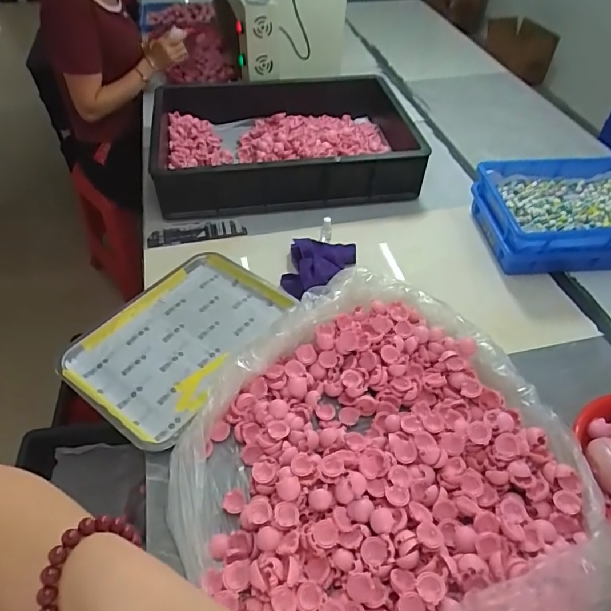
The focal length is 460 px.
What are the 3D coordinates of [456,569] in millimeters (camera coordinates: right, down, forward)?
(169, 295, 512)

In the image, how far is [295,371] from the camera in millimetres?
697

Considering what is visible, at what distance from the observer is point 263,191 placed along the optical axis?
963 millimetres

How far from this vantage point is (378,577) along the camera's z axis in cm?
51.6

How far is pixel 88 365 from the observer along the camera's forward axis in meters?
0.729

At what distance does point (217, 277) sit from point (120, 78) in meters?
0.692

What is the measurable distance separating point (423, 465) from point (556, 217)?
0.587 meters

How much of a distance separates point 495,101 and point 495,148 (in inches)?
6.70

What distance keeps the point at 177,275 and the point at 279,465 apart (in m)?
0.421

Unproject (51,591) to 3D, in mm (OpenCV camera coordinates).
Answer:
(-113, 127, 204)

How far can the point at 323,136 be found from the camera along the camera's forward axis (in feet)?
3.699

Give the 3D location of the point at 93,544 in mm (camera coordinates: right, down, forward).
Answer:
(-100, 112, 215)

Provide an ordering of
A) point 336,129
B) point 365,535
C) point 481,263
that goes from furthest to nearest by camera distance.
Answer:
1. point 336,129
2. point 481,263
3. point 365,535

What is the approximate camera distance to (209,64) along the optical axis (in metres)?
1.313

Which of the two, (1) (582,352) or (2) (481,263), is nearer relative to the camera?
(1) (582,352)

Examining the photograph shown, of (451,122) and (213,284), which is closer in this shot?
(213,284)

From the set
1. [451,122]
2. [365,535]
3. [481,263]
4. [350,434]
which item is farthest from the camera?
[451,122]

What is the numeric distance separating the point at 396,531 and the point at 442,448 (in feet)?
0.432

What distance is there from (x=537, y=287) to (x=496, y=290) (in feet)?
0.242

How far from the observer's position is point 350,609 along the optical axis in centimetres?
49.9

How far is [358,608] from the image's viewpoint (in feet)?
1.634

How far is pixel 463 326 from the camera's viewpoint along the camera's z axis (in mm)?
740

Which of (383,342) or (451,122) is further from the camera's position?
(451,122)
